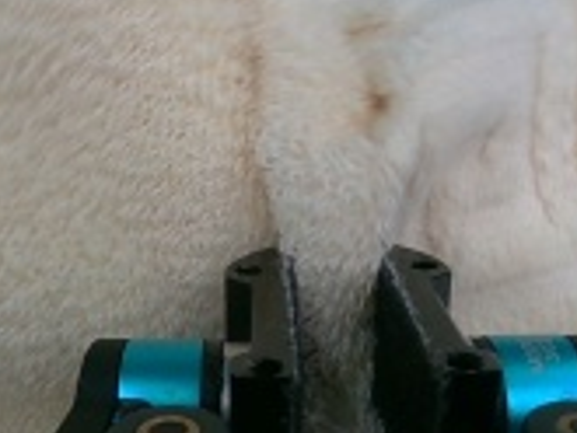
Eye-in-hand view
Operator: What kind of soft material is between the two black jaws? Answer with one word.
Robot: Fabric
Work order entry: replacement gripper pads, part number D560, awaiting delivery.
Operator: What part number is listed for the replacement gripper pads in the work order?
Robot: The part number listed is D560.
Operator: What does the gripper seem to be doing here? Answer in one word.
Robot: Grasping
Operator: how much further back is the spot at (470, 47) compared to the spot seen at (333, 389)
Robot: Approx. 4.2 centimeters.
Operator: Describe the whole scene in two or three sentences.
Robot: A close-up view shows a pale cream, fuzzy material filling most of the picture, with a raised fold running down the middle and a few brownish marks. At the bottom, two black gripper jaws with bright blue parts sit on either side of the fold. The picture is somewhat blurry.
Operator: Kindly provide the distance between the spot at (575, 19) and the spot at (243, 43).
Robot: Approx. 7.1 centimeters.
